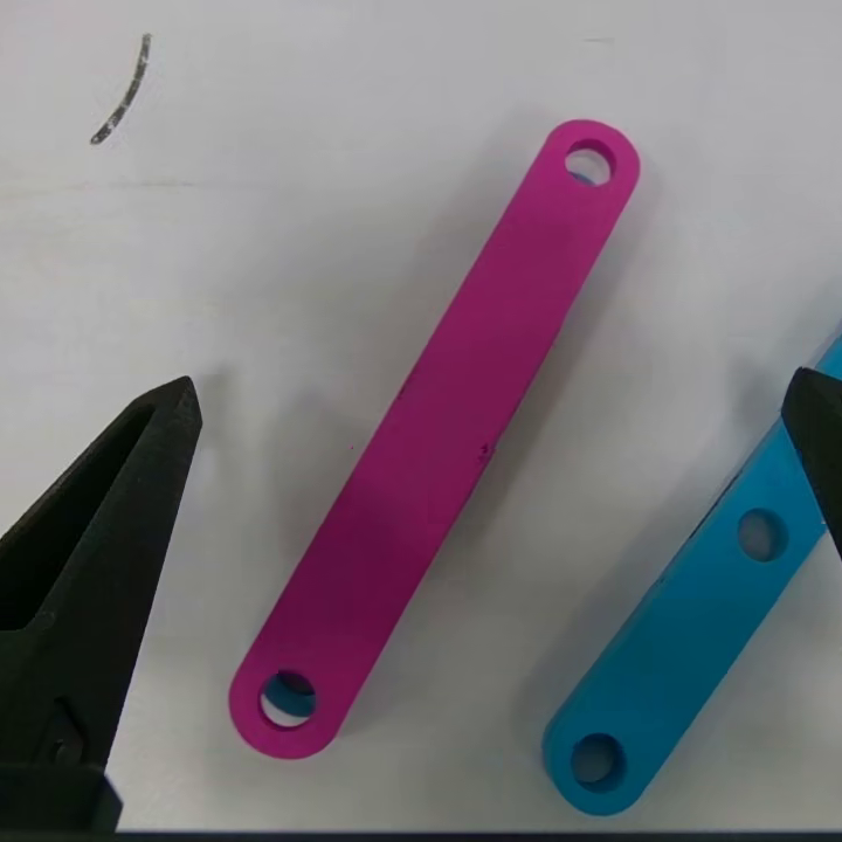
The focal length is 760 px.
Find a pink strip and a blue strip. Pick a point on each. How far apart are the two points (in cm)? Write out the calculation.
Pink strip: pixel (430, 448), depth ≈ 13.5 cm
Blue strip: pixel (618, 726), depth ≈ 13.2 cm
Difference across the image ≈ 5.8 cm
Depth difference = 13.5 - 13.2 = 0.3 cm
Straight-line distance = √(difference across the image² + depth difference²) = √(5.8² + 0.3²) = 5.8 cm
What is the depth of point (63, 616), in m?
0.08
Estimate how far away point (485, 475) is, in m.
0.15
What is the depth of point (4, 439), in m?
0.14
